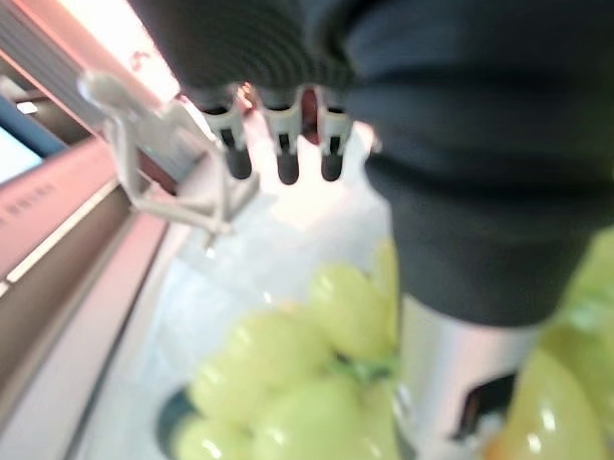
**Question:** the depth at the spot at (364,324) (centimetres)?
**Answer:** ~12.7 centimeters

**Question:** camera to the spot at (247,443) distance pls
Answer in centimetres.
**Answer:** ~12.1 centimeters

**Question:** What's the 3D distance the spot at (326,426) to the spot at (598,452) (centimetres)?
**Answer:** ~7.3 centimeters

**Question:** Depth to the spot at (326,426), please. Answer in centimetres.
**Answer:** ~9.6 centimeters

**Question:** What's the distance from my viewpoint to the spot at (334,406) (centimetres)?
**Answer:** ~9.8 centimeters

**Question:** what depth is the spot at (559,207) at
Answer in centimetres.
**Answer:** ~4.7 centimeters

